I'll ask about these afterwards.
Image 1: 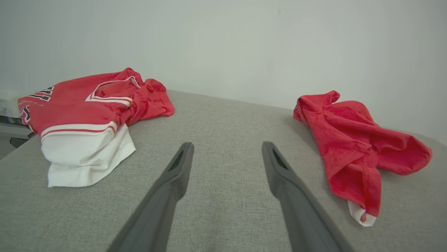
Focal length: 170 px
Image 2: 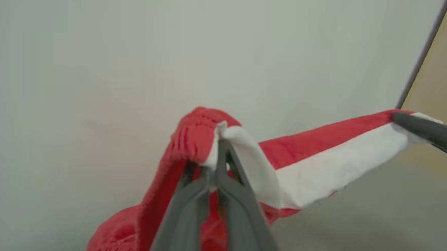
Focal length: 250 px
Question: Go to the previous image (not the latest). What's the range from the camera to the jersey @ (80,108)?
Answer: 245 mm

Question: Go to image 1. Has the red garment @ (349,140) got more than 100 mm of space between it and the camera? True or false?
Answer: true

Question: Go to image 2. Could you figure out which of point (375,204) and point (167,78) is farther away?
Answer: point (375,204)

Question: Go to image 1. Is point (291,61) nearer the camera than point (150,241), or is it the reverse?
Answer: point (150,241)

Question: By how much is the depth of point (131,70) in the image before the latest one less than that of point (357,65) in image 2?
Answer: 348 mm

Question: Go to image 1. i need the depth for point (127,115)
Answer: 270 mm

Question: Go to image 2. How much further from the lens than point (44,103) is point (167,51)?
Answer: 79 mm

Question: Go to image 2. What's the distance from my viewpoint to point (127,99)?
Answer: 322 mm

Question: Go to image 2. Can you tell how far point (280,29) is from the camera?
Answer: 478 mm

